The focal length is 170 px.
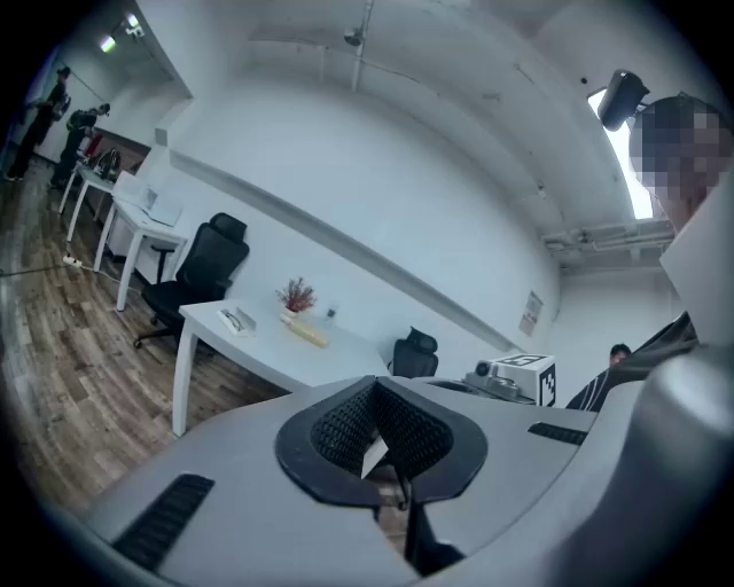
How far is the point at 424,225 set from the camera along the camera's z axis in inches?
58.40

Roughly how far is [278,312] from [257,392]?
73.9 centimetres

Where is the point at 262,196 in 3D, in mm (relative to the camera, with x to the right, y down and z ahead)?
(-1002, -896, 1326)

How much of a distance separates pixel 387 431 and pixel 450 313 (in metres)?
1.835

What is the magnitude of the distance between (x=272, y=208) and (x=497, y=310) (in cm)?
253.5

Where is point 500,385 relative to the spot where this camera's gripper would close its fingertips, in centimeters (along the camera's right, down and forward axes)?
(13.9, 5.1, 4.5)

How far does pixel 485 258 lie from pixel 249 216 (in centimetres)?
237.7

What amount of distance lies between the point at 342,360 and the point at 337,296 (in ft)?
2.428

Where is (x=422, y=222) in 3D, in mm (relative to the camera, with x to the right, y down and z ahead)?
(471, -642, 1477)

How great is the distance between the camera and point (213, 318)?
0.529 m

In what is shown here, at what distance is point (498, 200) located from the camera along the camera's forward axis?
5.456ft

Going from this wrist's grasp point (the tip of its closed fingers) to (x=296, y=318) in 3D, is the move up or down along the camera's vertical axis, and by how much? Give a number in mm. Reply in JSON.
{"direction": "down", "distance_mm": 92}

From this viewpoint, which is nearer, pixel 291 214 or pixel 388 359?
pixel 291 214

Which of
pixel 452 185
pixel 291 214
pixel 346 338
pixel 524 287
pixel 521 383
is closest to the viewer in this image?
pixel 521 383

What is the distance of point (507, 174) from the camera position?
4.801ft

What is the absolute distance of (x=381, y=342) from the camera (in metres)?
1.600

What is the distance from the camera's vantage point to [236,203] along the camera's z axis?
1282 millimetres

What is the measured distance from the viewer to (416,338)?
1.451 m

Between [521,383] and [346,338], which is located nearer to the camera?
[521,383]

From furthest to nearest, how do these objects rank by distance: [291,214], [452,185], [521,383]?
[452,185]
[291,214]
[521,383]

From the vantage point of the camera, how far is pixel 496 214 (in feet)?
5.441

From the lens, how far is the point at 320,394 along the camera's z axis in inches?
3.17

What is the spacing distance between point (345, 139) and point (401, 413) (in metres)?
1.967

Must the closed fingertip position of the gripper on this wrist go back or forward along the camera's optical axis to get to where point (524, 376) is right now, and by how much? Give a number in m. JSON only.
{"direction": "forward", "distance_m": 0.031}

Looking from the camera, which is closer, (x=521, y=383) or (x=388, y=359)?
(x=521, y=383)

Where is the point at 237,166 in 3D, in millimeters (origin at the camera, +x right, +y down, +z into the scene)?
(-1209, -1158, 1138)

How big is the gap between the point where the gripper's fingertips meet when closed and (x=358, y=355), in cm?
99.0
